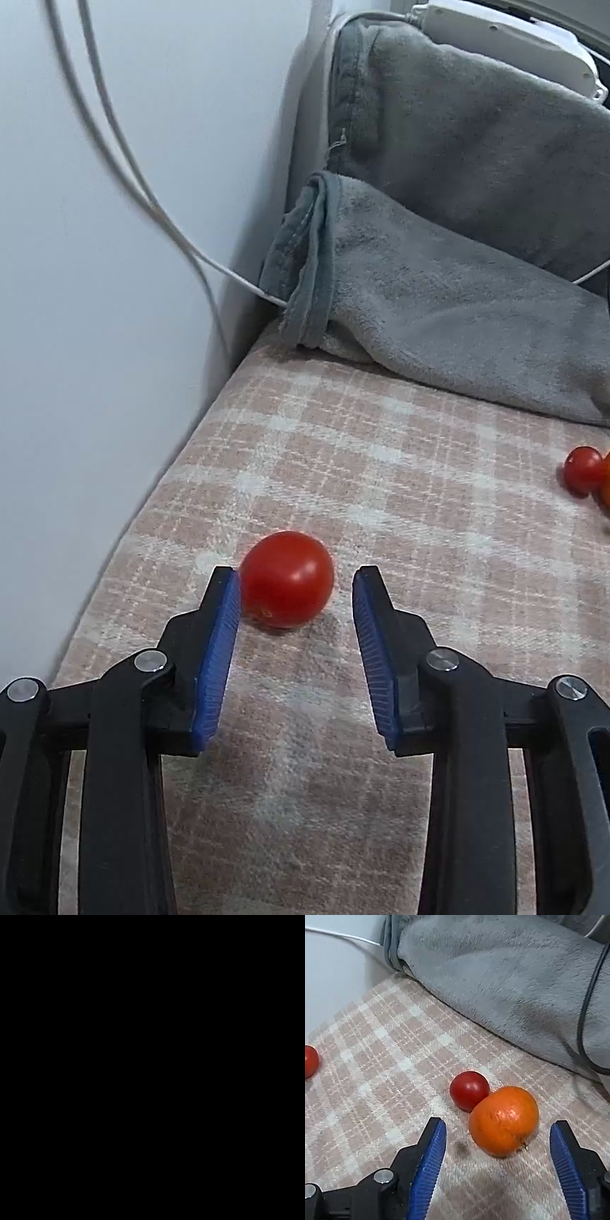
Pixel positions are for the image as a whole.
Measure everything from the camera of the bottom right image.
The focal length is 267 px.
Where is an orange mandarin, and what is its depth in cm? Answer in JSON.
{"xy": [504, 1121], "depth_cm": 13.5}
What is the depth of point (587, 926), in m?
0.16
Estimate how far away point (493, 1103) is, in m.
0.14
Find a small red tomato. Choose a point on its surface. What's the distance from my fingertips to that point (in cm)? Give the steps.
Where the fingertips would meet: pixel (497, 1132), depth ~ 12.9 cm
Small red tomato: pixel (469, 1090), depth ~ 16.2 cm
Ahead = object depth - fingertip depth = 16.2 - 12.9 = 3.3 cm
Right of the fingertips ~ -1.7 cm
Down from the fingertips ~ -1.8 cm
Straight-line distance = sqrt(ahead**2 + right**2 + down**2) = sqrt(3.3**2 + (-1.7)**2 + (-1.8)**2) = 4.1 cm
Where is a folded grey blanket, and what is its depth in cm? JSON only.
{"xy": [579, 980], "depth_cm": 15.3}
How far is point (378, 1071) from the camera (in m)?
0.20
